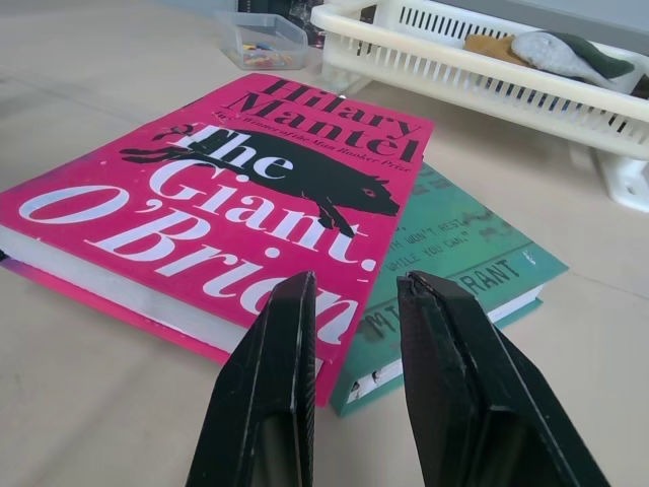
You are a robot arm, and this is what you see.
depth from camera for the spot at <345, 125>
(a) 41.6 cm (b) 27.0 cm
(b)
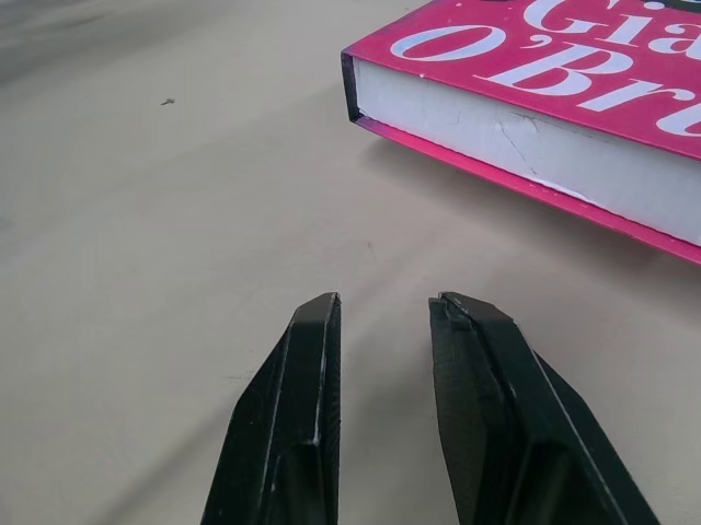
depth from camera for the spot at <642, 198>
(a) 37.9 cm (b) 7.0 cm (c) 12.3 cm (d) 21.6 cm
(c)
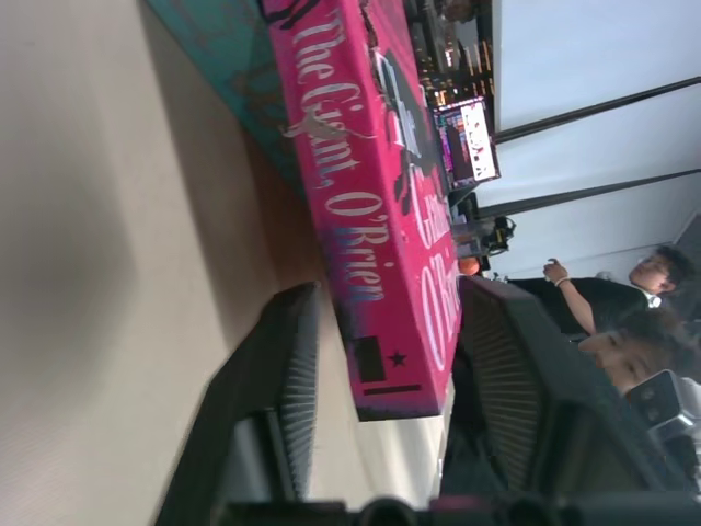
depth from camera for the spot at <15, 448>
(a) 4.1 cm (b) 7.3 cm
(b)
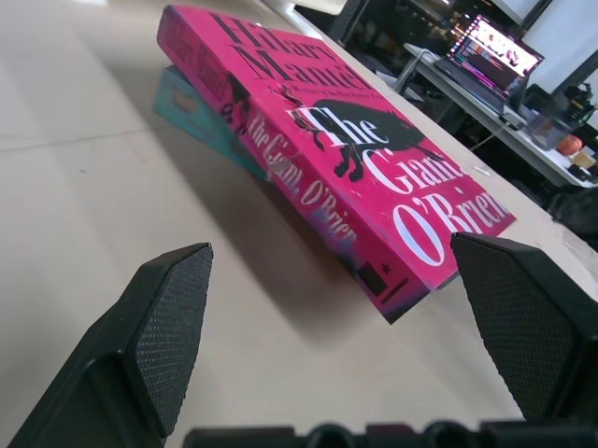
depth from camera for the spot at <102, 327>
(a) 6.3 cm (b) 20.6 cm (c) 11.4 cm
(a)
